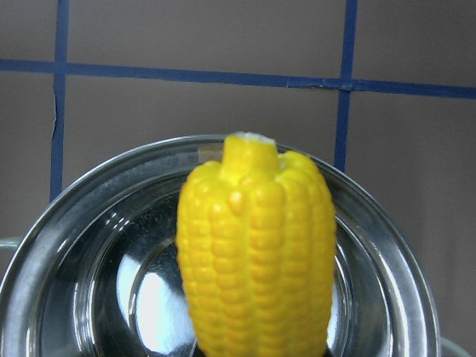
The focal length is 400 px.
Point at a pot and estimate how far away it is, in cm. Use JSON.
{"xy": [91, 307], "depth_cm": 27.9}
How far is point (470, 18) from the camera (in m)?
0.338
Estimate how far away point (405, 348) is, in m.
0.219
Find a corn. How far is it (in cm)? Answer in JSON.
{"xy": [255, 238], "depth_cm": 11.3}
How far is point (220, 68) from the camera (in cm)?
33.4
